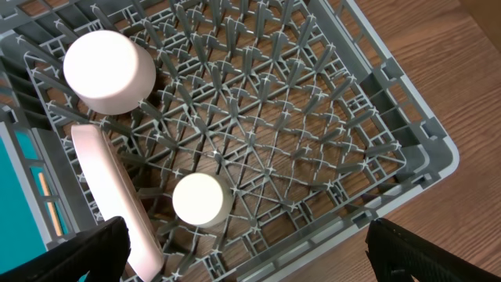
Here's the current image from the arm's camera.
vertical gripper-frame offset to the grey dish rack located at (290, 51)? A rough figure will do. 0.03 m up.
How far must the arm move sideways so the gripper is aligned with the grey dish rack? A rough figure will do. 0.07 m right.
how much further does the gripper need to advance to be level with the grey dish rack
A rough figure will do. 0.38 m.
